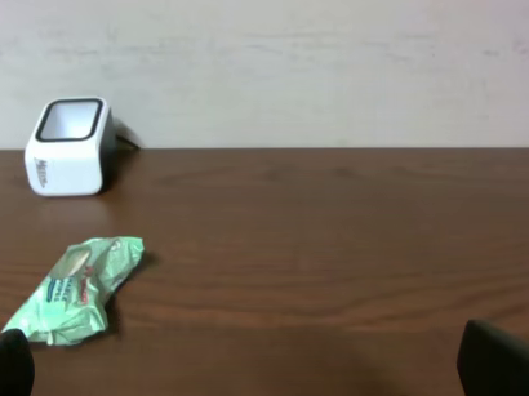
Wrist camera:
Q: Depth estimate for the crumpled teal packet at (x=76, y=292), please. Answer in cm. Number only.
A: 30.4
